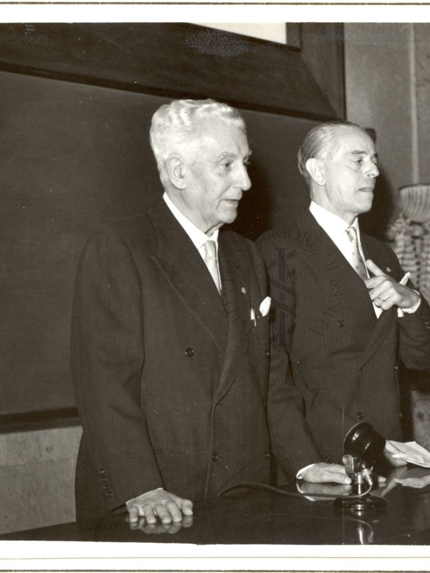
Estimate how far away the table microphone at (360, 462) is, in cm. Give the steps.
Edge pixels: (370, 424), (357, 515)
Real size across the view ≈ 20.8 cm
Size in the image = √((370 - 357)² + (515 - 424)²) = 92 px
Focal length ≈ 720 px
Depth = focal length × real size / size in the image = 720 × 20.8 / 92 = 162.8 cm
